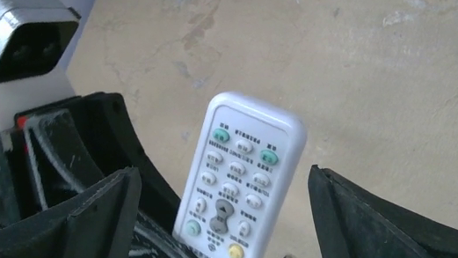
Robot self-check: advance 4.2 centimeters in gripper direction; still short of the white remote control at (254, 134)?
1. No
2. Yes
Answer: 1.
Whether the white remote control at (254, 134) is to the gripper's right.
1. Yes
2. No
Answer: 1.
